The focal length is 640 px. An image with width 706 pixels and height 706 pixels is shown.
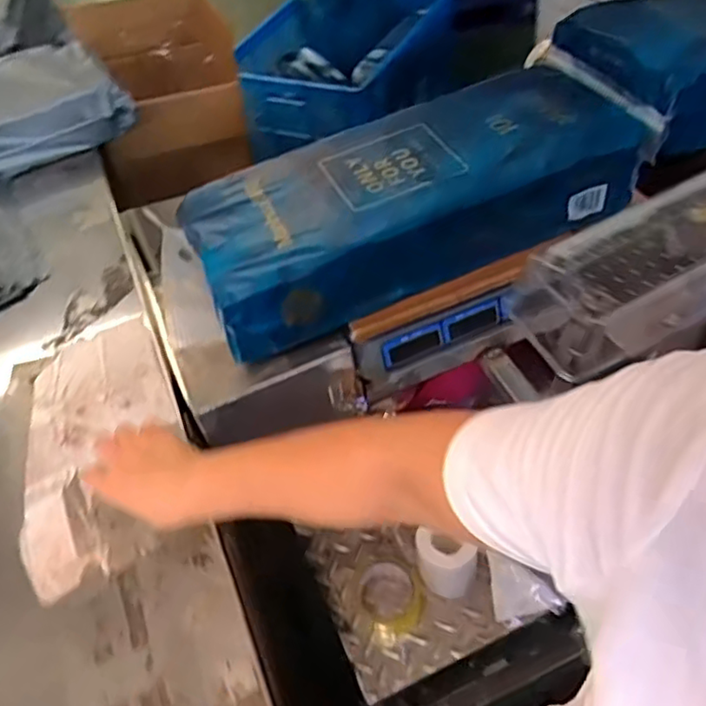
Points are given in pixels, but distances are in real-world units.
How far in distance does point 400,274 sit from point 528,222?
0.588 ft

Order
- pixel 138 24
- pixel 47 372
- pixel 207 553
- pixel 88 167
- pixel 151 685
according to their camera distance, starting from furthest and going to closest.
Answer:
pixel 138 24, pixel 88 167, pixel 47 372, pixel 207 553, pixel 151 685

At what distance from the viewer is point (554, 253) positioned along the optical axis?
39.6 cm

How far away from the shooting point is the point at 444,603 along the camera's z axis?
0.91m

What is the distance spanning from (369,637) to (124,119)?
1.00m

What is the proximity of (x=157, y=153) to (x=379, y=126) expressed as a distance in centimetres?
79.1

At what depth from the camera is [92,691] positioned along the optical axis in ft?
2.03

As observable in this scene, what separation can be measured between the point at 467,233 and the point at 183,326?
0.35 m

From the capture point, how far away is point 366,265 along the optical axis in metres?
0.72

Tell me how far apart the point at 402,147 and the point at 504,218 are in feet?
0.51

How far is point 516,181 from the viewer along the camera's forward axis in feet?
2.50

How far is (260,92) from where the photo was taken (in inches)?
75.11

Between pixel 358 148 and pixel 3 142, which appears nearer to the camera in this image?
pixel 358 148

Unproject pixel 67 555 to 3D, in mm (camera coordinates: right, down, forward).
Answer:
(-317, 224, 705)

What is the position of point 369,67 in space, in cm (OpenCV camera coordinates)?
(4.8, -83.7, 188.9)

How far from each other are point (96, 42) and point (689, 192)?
56.01 inches

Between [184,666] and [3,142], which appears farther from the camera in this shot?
[3,142]

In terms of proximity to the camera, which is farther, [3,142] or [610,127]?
[3,142]

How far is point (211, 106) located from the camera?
1.39m

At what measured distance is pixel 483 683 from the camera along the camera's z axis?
1183 millimetres

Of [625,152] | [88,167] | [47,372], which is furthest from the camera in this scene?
[88,167]

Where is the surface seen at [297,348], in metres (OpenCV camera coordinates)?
(-0.067, -0.005, 0.771)

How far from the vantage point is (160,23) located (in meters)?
1.39
